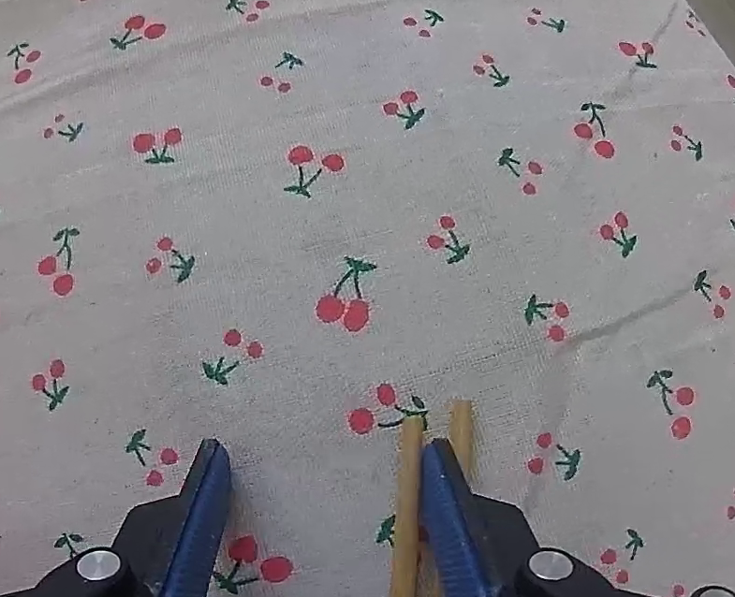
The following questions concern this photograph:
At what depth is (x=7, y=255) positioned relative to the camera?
13.4 centimetres

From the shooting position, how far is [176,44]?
0.153 meters

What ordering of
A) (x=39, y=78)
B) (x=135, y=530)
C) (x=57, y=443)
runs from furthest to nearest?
(x=39, y=78) → (x=57, y=443) → (x=135, y=530)

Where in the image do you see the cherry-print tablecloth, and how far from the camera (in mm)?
(330, 80), 151 mm

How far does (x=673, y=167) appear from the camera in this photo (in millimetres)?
148

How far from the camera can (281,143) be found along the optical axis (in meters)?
0.145

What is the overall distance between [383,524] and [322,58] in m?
0.123

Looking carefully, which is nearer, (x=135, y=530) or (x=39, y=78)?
(x=135, y=530)

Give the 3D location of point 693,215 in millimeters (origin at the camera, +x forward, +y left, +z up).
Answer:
(144, -93, 24)

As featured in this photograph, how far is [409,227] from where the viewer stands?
0.457 feet

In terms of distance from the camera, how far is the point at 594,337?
0.437 feet

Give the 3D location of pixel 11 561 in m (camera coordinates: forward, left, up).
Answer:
(0.112, 0.087, -0.065)

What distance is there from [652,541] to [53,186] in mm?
181

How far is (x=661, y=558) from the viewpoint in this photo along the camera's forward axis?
11.8cm

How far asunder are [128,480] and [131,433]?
0.011m

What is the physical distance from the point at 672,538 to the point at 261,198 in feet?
0.438

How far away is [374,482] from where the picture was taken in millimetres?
122

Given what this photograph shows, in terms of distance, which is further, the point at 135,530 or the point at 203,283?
the point at 203,283
